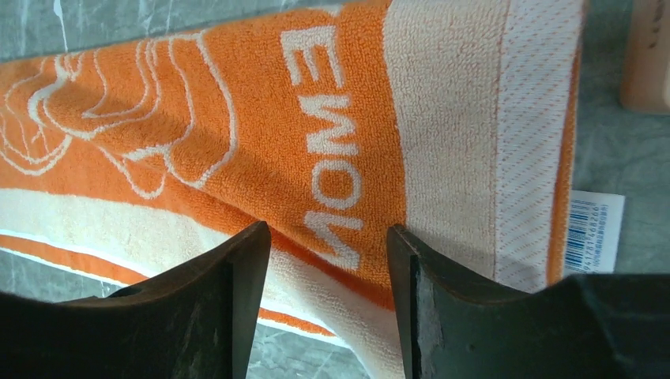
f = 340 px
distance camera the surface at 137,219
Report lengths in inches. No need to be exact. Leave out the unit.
9
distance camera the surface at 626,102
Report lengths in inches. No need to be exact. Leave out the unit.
4
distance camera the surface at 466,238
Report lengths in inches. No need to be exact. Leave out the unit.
5
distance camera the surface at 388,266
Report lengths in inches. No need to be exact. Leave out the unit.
6
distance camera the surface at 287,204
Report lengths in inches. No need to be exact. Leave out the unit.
6
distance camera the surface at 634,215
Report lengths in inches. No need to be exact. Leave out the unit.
5
